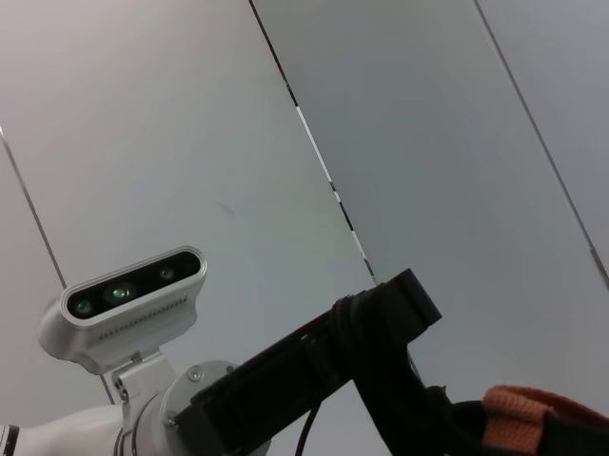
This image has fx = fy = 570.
Question: Distance of the spot at 325,437 from camera < 200 centimeters?
Answer: Yes.

Question: Please report the distance between the lens and the spot at 199,328. [cm] Number only.
Answer: 83.0

Question: Could you figure out which of the spot at 546,81 and the spot at 265,336 is farther away?
Answer: spot at 265,336

Question: 50 centimeters — is the spot at 539,201 closer than that to the camera?
Answer: No.

Question: Is it the case that the spot at 302,287 lies farther from the camera than the spot at 434,33?
Answer: Yes.

